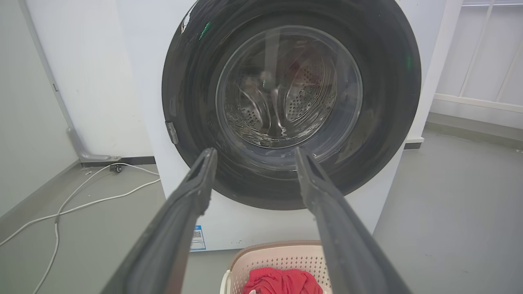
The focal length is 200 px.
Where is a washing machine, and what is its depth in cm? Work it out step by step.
Location: (271, 76)
Opposite edges: (147, 126), (412, 119)
Apparent size = √((412 - 147)² + (126 - 119)²) = 265 px
Actual size ≈ 54.8 cm
Distance from the camera = focal length · actual size / apparent size = 200 · 54.8 / 265 = 41.4 cm
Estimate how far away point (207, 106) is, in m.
0.410
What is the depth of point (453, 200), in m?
0.823
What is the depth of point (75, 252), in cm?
66.0
